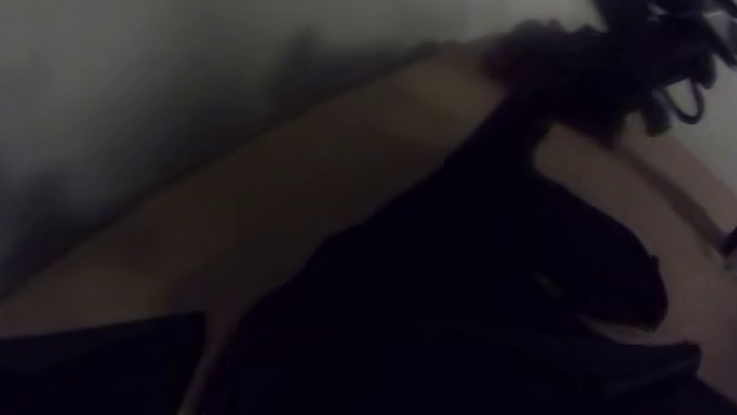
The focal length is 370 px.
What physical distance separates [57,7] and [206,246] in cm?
33.6

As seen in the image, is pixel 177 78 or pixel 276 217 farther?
pixel 177 78

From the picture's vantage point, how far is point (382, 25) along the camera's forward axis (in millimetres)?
693

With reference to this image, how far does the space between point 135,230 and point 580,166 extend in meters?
0.590

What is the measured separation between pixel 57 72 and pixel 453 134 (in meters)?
0.517

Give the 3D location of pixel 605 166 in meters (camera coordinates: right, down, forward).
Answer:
(0.372, -0.067, 0.494)

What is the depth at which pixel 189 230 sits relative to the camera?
35.6cm

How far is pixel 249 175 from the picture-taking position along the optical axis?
41.4 centimetres

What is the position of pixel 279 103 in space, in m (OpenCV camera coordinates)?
(-0.152, -0.185, 0.624)

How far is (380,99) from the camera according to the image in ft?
1.762

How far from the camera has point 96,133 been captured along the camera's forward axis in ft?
1.293

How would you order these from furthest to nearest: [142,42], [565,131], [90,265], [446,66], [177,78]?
[446,66] → [565,131] → [177,78] → [142,42] → [90,265]

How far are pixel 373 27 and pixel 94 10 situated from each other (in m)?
0.510

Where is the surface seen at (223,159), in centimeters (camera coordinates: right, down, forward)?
(-17.7, -6.1, 43.2)

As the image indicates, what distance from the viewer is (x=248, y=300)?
31.2cm

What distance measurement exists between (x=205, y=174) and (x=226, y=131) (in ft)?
0.608

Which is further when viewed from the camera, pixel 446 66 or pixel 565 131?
pixel 446 66

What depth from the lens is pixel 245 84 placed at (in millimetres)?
548

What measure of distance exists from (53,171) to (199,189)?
8.93 inches

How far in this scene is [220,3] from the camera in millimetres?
429

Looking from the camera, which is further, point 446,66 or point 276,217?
point 446,66

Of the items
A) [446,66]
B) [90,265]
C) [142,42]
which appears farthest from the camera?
[446,66]

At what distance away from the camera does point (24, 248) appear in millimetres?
369
